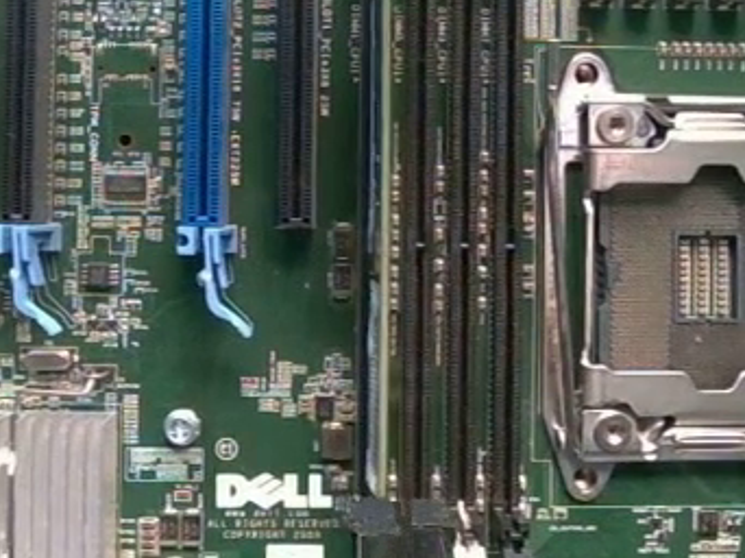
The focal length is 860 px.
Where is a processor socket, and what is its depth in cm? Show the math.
Location: (706, 275)
Edge pixels: (715, 99), (715, 461)
Size in pixels = 461 - 99 = 362 px
Real size: about 8.4 cm
Depth = focal length * real size / size in pixels = 860 * 8.4 / 362 = 20.0 cm
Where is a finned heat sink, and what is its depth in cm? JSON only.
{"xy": [9, 504], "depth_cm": 19.0}
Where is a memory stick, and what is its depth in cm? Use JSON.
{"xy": [377, 188], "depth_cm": 19.5}
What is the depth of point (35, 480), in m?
0.19
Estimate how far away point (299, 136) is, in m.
0.20
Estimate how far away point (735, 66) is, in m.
0.20
